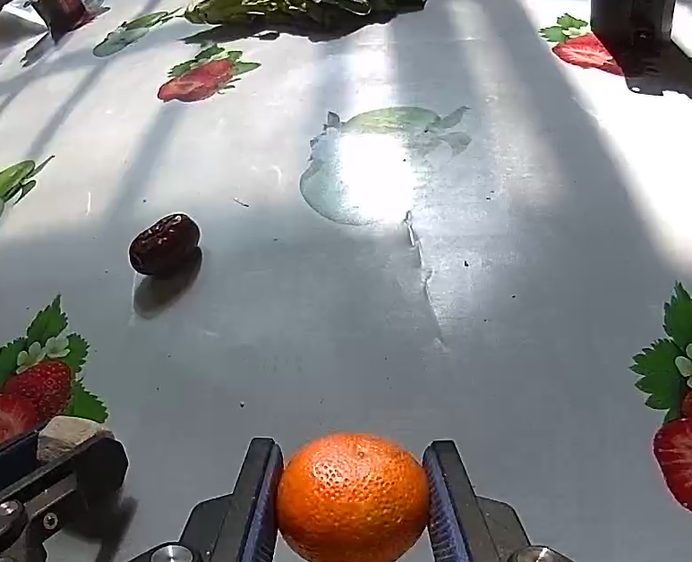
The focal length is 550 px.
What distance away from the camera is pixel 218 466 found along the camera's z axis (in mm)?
167

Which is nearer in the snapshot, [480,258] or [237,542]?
[237,542]

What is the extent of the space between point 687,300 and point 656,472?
0.069m

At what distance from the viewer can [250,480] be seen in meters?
0.099

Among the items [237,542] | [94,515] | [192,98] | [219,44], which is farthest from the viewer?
[219,44]

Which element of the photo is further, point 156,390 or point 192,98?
point 192,98

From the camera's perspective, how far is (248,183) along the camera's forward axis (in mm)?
259

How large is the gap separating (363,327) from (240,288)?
2.16 inches

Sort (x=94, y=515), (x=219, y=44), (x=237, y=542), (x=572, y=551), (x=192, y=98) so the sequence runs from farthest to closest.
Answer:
(x=219, y=44), (x=192, y=98), (x=94, y=515), (x=572, y=551), (x=237, y=542)

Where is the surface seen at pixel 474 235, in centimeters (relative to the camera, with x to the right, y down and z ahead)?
(5.0, -1.8, 21.0)

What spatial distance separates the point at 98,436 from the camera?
0.503ft

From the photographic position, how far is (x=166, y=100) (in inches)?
13.43

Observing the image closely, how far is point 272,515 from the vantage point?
10.0cm

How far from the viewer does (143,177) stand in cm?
28.4

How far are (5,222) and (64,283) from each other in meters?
0.098

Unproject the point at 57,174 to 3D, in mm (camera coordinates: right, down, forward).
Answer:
(-183, -70, 312)

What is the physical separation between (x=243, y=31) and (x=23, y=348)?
0.298 meters

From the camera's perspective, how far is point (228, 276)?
0.725ft

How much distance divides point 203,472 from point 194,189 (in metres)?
0.149

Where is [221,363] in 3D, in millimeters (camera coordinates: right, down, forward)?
(-45, 30, 193)

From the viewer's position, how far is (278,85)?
1.050ft

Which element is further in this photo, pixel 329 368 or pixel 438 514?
pixel 329 368

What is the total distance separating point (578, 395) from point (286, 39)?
1.044ft
